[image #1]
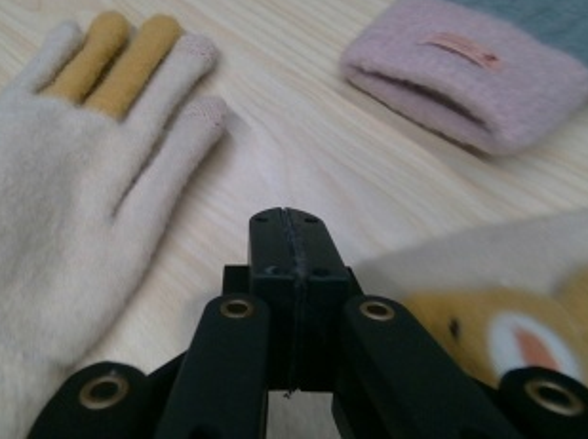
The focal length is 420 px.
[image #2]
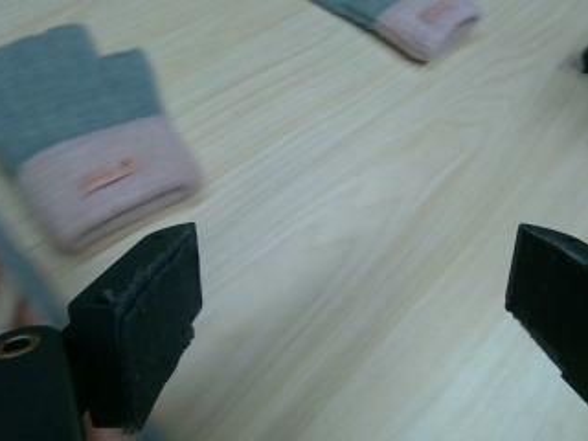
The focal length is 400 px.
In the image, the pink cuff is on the left.
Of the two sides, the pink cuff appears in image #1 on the right.
